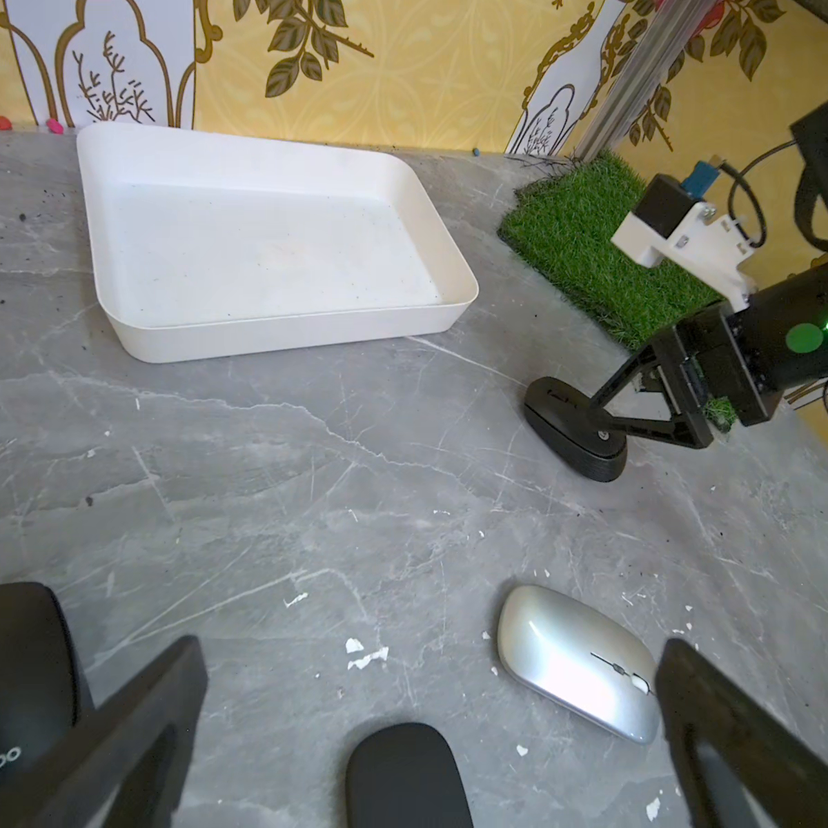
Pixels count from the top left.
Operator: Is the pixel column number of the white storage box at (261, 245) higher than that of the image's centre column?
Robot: no
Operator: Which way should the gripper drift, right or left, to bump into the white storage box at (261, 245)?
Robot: left
